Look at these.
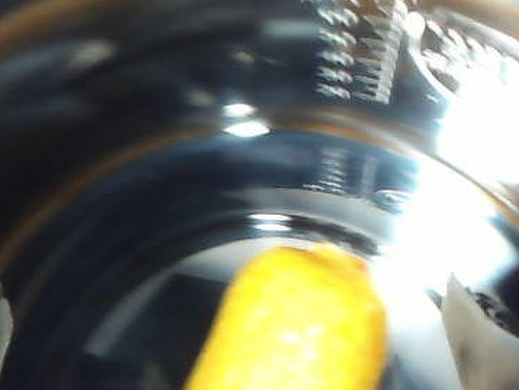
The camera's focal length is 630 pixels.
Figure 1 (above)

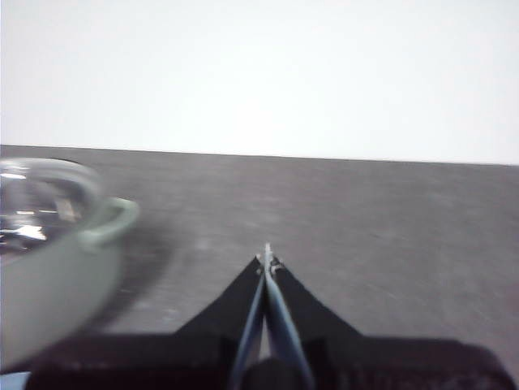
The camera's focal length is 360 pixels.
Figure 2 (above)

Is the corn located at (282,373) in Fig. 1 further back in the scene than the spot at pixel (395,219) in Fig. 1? No
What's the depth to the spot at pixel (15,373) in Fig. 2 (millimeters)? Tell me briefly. About 345 mm.
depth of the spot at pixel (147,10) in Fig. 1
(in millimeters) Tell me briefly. The depth is 152 mm.
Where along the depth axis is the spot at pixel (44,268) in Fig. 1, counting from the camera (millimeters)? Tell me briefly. Estimated at 191 mm.
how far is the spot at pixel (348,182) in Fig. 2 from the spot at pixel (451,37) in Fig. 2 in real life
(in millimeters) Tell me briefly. Somewhere around 309 mm.
